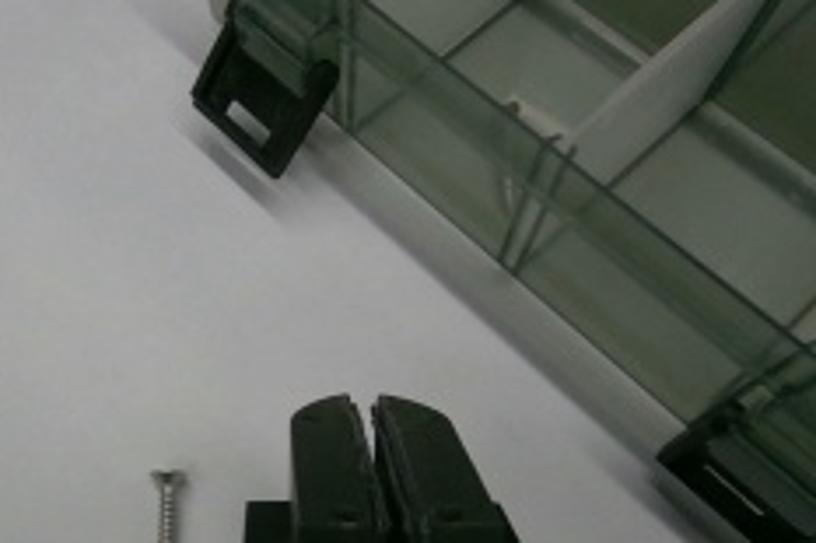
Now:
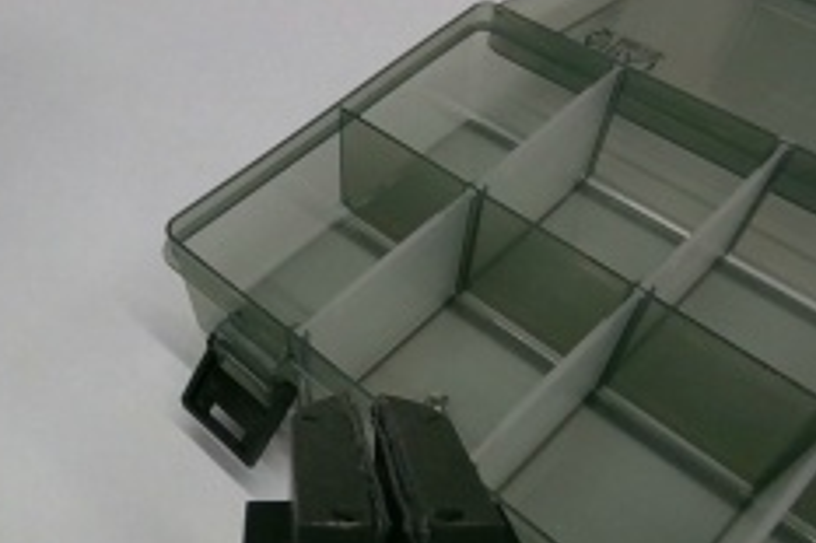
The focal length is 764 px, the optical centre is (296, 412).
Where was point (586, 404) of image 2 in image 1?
[686, 123]
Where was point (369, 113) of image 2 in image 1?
out of view
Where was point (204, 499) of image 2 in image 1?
[218, 221]
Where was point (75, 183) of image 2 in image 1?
out of view
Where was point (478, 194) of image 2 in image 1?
out of view
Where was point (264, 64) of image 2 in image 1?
out of view
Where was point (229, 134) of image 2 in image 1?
out of view
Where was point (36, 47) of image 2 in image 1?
out of view
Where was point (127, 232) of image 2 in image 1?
out of view
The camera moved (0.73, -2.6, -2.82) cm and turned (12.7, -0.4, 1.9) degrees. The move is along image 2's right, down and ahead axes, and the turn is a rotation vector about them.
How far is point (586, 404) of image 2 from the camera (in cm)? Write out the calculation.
Same point in image 1: (686, 123)
Lens distortion: small
Corrected for the turn = (686, 123) rotated by (-12.7, 0.4, -1.9) degrees = (664, 292)
Parallax in y = 292 − 404 = -112 px
Pixels from centre = 292 − 412 = -120 px
Depth = (focal length × move down − pixels from centre × move ahead) ÷ parallax = (764 × (-2.6) − (-120) × (-2.82)) ÷ (-112) = (-1986.4 − 338.4) ÷ (-112) = -2324.8 ÷ (-112) = 20.8 cm
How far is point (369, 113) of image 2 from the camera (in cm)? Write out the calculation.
Same point in image 1: out of view, so can't triangulate
Estimated depth ≈ 21.9 cm
